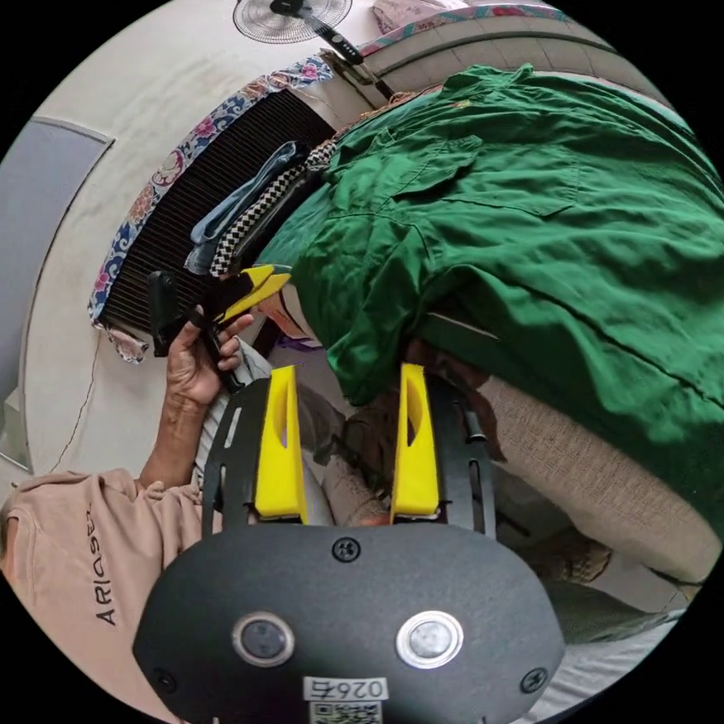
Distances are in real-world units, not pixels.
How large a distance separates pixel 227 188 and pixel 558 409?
139.4cm

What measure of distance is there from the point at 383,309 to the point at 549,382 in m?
0.159

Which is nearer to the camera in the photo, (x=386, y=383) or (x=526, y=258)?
(x=526, y=258)

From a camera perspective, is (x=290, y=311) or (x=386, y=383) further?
(x=290, y=311)

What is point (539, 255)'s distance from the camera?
126mm

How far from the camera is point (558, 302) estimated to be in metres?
0.112

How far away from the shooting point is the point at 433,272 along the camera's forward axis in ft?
0.597

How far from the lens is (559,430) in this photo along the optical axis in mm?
121

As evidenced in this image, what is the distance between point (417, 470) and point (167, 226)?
4.316ft

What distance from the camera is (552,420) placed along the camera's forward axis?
4.99 inches

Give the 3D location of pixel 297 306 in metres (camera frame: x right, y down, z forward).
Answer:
(-0.128, -0.111, 0.445)

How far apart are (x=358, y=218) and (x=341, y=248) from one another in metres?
0.049

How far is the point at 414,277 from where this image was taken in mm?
198

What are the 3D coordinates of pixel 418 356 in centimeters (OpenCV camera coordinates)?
(5.5, -0.6, 22.3)

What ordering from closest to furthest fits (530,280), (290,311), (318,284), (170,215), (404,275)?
(530,280) < (404,275) < (318,284) < (290,311) < (170,215)

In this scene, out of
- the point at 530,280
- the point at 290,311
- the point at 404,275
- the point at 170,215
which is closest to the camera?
the point at 530,280

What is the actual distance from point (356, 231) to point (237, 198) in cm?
57.0

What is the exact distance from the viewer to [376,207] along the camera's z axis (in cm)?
26.8

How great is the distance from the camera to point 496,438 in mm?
163

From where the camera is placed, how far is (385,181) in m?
0.285

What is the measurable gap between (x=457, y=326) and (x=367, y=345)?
95 mm

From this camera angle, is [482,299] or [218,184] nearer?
[482,299]

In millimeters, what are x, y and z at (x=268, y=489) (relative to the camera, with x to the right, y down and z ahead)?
(-29, 39, 61)
